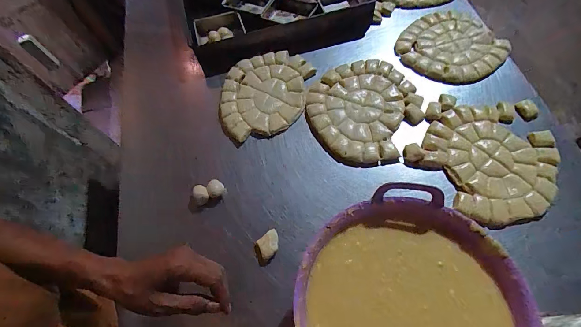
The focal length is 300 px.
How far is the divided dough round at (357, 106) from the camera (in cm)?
64.1
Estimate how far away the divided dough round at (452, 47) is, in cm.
70.6
